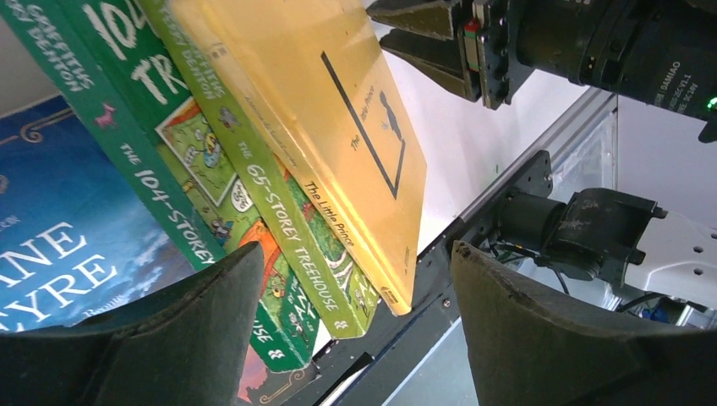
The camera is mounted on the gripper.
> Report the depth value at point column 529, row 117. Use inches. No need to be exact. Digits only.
17
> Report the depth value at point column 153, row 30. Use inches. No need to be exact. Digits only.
5
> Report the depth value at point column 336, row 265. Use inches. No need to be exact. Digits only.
8
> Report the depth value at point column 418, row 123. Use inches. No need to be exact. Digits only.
13
